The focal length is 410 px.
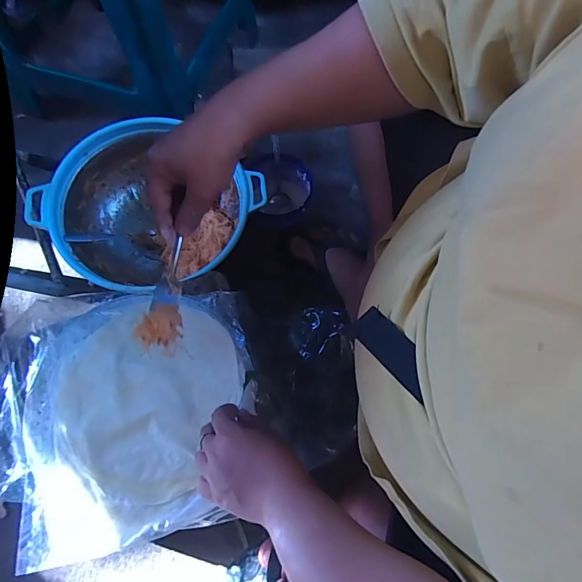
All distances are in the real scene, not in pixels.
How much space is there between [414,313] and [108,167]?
549 mm

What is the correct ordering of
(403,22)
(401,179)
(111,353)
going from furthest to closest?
(111,353) → (401,179) → (403,22)

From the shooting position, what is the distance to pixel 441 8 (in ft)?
0.890

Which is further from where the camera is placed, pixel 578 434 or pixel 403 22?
pixel 403 22

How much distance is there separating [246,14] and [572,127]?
0.834 meters

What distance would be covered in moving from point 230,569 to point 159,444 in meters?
0.213

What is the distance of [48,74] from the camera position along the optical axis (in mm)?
642

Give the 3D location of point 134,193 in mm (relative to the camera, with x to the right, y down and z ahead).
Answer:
(-251, -156, 655)

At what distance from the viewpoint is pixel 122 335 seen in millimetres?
464

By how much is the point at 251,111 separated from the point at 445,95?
0.148 metres

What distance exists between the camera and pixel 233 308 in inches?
18.79

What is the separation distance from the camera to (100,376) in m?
0.448

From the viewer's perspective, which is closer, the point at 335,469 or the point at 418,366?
the point at 418,366

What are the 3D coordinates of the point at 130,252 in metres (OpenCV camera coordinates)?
(-0.247, -0.059, 0.630)

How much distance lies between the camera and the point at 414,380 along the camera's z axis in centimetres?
25.4

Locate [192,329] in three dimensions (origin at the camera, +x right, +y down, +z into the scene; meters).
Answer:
(-0.111, 0.043, 0.459)

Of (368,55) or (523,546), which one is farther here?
(368,55)

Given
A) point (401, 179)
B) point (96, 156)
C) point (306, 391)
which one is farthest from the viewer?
point (96, 156)

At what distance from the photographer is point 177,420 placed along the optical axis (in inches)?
16.86

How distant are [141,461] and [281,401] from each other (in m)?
0.157

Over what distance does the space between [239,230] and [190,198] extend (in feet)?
0.770

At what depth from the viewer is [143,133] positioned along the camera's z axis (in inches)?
23.75

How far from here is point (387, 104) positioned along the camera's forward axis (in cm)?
32.2
